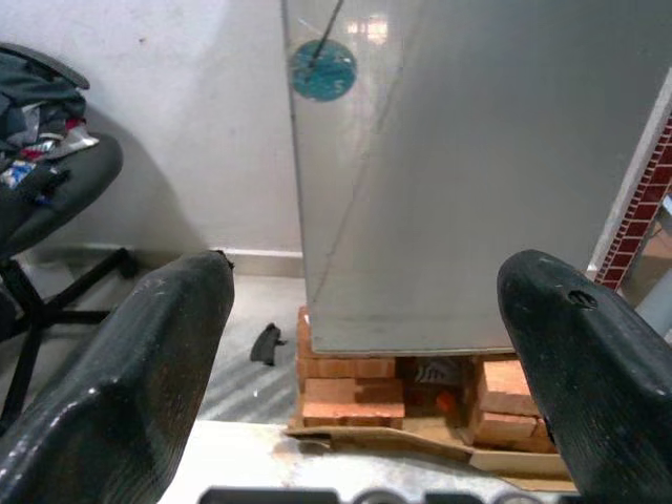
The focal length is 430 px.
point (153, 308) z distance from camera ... 7 centimeters
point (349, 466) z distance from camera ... 85 centimeters
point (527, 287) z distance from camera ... 9 centimeters
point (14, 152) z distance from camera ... 84 centimeters
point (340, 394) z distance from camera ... 91 centimeters
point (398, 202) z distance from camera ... 60 centimeters
